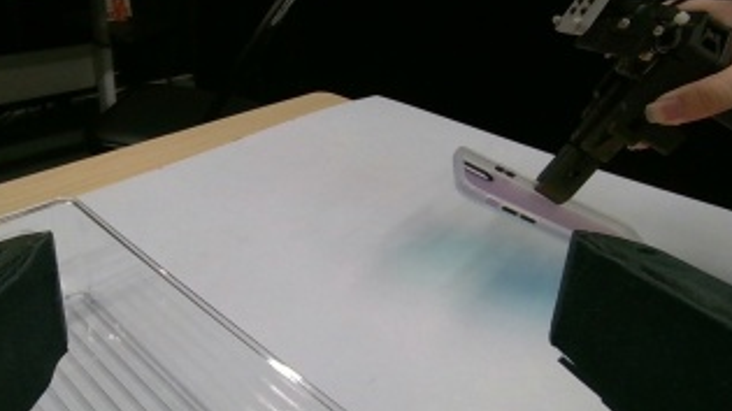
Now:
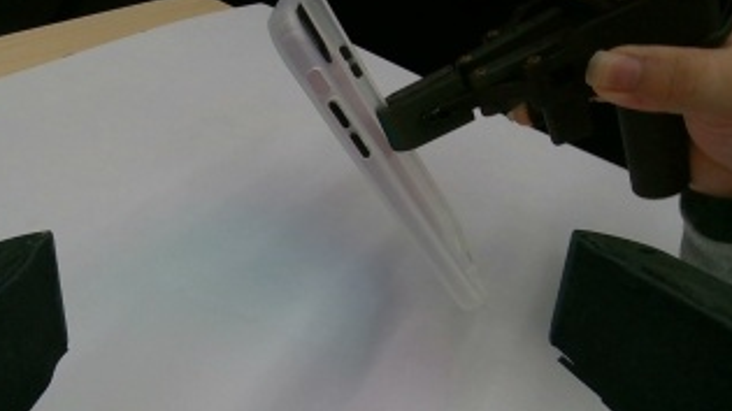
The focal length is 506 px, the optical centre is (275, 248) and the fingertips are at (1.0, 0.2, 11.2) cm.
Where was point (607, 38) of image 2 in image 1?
[648, 95]
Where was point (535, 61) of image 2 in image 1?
[613, 125]
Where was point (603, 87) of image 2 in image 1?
[663, 120]
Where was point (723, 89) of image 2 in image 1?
out of view
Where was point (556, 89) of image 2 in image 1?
[637, 132]
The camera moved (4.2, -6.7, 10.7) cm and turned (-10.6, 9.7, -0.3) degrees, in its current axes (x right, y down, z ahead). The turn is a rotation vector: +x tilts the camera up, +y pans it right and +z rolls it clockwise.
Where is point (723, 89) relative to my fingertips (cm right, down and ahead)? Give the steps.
In image 1: out of view, so can't triangulate
Depth ~ 18.9 cm
Right of the camera ~ 16.9 cm
Down from the camera ~ -6.0 cm
Offset = (right, down, depth) - fingertips = (16.9, -6.0, 18.9) - (1.0, 0.2, 11.2) = (15.9, -6.2, 7.7) cm
Would the fingertips close on that exact spot? no
